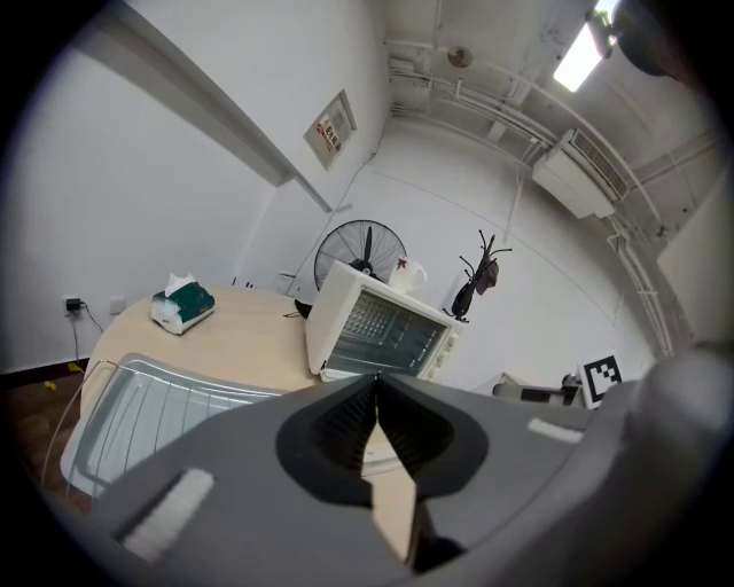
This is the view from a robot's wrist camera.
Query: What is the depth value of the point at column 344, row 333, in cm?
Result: 64.2cm.
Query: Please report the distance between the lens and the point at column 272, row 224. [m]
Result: 1.152m.
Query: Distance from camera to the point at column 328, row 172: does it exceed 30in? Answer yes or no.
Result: Yes.
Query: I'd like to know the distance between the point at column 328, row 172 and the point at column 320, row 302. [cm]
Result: 132.7cm.
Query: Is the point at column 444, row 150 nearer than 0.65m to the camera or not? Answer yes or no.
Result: No.
